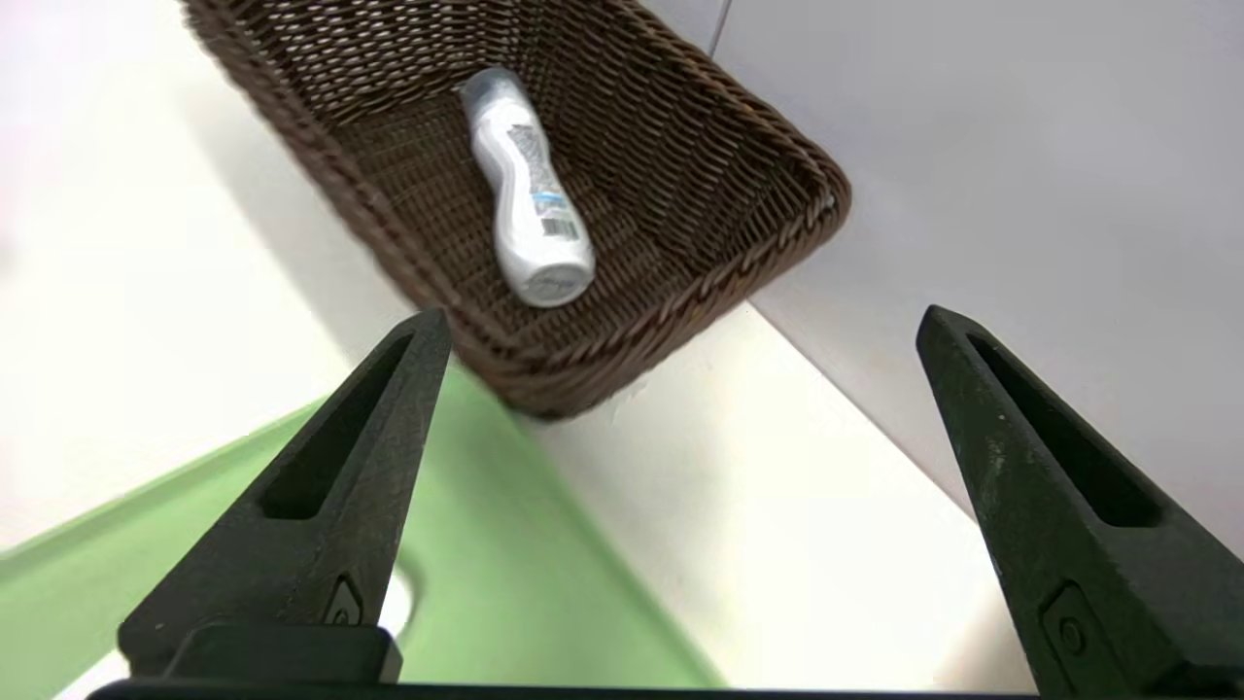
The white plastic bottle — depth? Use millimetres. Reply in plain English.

The range from the camera to the white plastic bottle is 303 millimeters.

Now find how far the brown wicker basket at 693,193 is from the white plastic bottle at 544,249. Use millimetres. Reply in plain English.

The Euclidean distance from the white plastic bottle at 544,249 to the brown wicker basket at 693,193 measures 99 millimeters.

